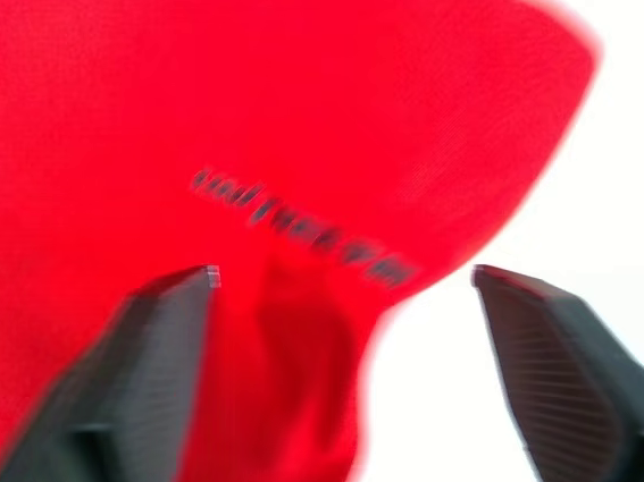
<question>Which of these is closer to the viewer: the spot at pixel 326,261 or the spot at pixel 540,446?</question>
<answer>The spot at pixel 540,446</answer>
<question>Compare the depth of the spot at pixel 511,197 and the spot at pixel 186,392; which is closer to the camera?</question>
<answer>The spot at pixel 186,392</answer>
<question>Say which is more distant from the camera: the spot at pixel 127,406 or the spot at pixel 215,158.</question>
<answer>The spot at pixel 215,158</answer>
<question>distance the spot at pixel 482,168 and the spot at pixel 511,197
Give it in centimetres.</question>
<answer>1.1 centimetres</answer>
<question>the depth at the spot at pixel 482,168 in centimetres?</question>
<answer>11.2 centimetres</answer>
